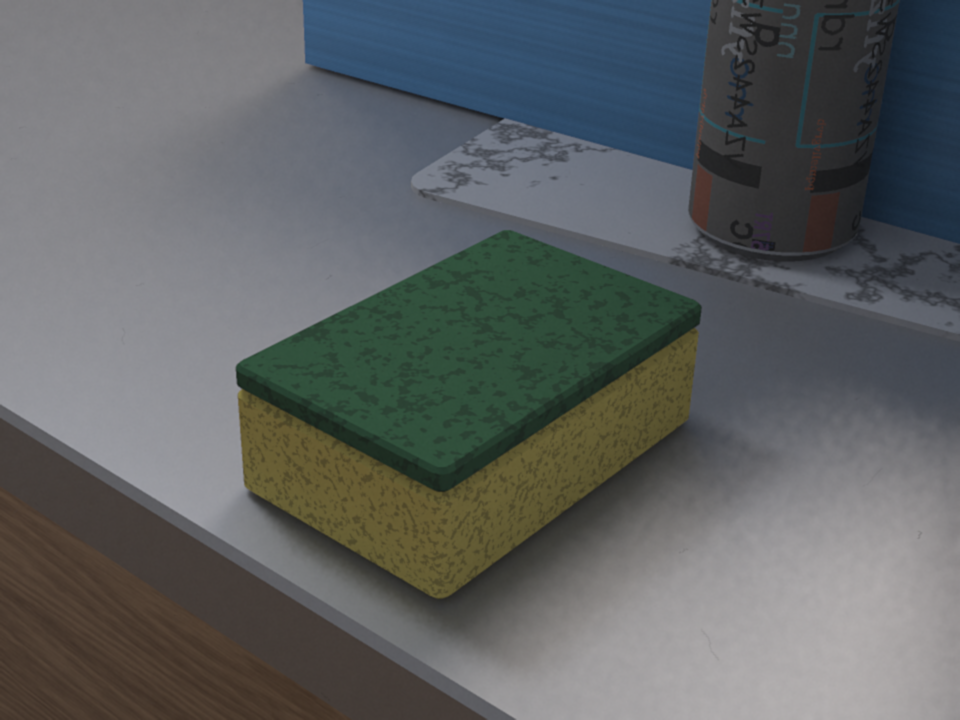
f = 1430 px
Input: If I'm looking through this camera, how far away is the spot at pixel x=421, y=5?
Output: 52.9 cm
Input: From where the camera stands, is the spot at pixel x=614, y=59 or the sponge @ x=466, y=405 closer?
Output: the sponge @ x=466, y=405
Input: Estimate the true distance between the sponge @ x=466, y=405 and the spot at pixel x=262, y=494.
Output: 5.6 cm
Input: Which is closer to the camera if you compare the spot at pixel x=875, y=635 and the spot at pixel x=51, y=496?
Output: the spot at pixel x=875, y=635
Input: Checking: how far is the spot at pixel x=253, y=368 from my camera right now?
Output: 30.8 cm
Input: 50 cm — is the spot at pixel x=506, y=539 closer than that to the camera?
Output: yes
